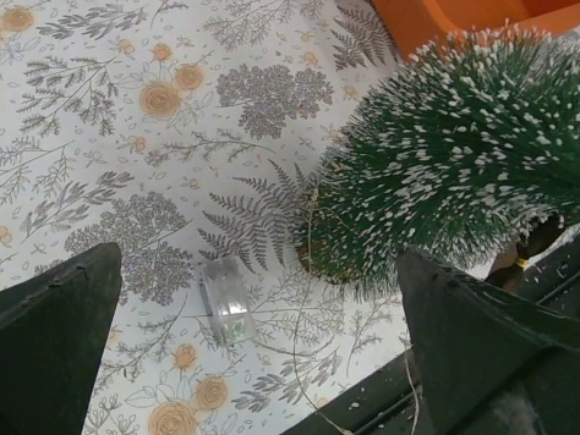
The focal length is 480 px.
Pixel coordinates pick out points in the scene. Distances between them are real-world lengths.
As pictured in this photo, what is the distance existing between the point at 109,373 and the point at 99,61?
0.976 feet

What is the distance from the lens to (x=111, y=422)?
0.39m

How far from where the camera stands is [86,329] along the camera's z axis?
0.12 metres

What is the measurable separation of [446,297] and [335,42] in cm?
49.2

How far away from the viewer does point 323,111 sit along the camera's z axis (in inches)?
20.61

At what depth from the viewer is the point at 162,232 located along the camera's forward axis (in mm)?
440

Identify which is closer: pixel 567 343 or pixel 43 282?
pixel 567 343

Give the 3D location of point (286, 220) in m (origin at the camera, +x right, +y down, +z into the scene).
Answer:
(-0.004, 0.003, 0.480)

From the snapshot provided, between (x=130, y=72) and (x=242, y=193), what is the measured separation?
0.552ft

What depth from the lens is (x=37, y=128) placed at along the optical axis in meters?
0.43

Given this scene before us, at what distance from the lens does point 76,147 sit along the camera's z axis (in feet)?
1.43

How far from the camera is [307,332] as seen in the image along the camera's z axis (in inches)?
18.08

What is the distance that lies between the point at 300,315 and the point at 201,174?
16.7 cm

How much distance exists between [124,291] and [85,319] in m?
0.32

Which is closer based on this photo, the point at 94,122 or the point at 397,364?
the point at 94,122

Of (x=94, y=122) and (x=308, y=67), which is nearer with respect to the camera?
(x=94, y=122)

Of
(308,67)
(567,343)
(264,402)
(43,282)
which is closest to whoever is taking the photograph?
(567,343)

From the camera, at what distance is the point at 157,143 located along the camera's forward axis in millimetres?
459

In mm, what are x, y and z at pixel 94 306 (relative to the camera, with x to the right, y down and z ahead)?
(-52, 24, 125)

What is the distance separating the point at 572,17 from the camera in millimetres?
524

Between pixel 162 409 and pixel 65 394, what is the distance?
0.33m

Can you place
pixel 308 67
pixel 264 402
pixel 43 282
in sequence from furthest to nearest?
pixel 308 67
pixel 264 402
pixel 43 282

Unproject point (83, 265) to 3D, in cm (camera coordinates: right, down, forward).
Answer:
(-5.2, 1.2, 11.8)
